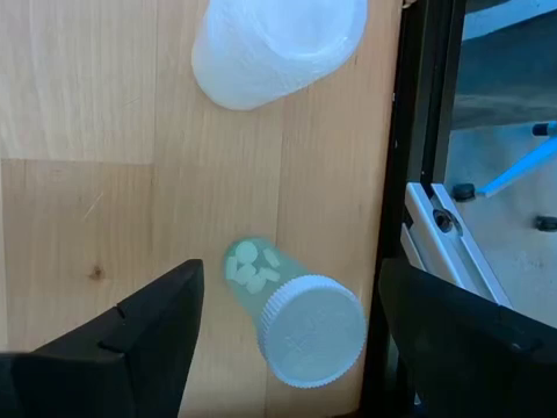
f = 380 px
Q: Now determine: the spot at (431, 199) or the greenish white-capped bottle at (286, 308), which is farther from the camera?
A. the greenish white-capped bottle at (286, 308)
B. the spot at (431, 199)
A: B.
Q: What's the depth to the whitish bottle at (275, 47)?
A. 5.6 inches
B. 3.1 inches
C. 1.7 inches
A: B.
Q: I want to know how far the spot at (482, 238) is from the camera.
A. 23.6 inches
B. 51.1 inches
A: B.
